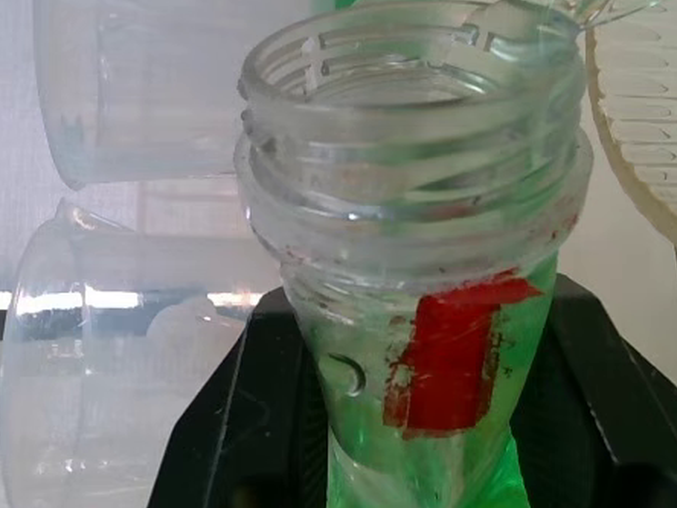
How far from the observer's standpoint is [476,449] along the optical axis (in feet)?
0.239

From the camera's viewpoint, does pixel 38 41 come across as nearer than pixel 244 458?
No

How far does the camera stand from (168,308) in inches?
13.59

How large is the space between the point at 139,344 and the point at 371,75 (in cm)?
29.3

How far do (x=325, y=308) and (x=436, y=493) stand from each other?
0.033 m

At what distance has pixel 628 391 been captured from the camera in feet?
0.203

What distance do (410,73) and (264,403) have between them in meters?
0.043

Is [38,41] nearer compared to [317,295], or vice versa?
[317,295]

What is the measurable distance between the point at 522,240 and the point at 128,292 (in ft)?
1.037

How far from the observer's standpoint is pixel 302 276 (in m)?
0.064

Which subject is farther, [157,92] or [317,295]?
[157,92]

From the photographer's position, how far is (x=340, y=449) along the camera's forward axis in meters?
0.080

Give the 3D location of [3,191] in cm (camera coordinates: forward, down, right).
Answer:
(59.8, -6.2, -33.0)

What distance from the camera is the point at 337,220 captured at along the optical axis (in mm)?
60

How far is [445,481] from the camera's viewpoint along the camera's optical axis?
7.7cm

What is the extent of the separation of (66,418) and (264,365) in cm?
30.3

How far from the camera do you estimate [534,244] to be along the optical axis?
6.2 cm

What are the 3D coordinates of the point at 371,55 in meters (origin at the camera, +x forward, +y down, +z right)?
(0.076, -0.025, 0.004)

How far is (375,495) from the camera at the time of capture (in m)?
0.085

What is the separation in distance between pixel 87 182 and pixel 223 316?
0.120 meters

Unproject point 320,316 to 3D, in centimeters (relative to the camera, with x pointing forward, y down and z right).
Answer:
(6.5, 0.7, -0.2)
